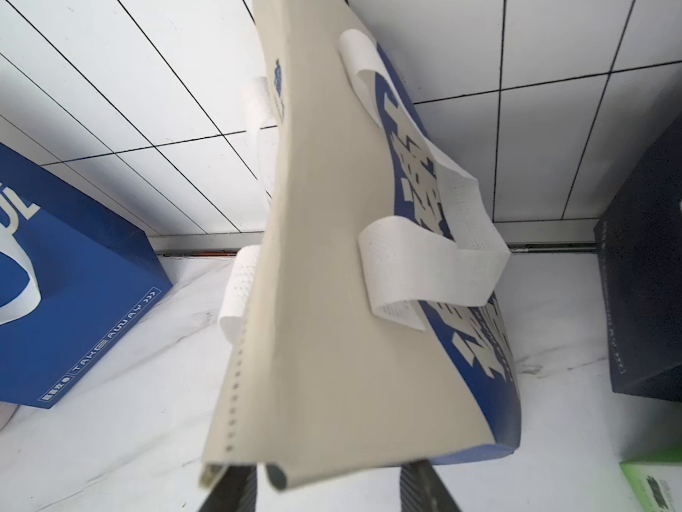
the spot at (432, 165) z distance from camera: 18.8 cm
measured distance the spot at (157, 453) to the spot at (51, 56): 33.4 cm
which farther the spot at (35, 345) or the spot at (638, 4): The spot at (35, 345)
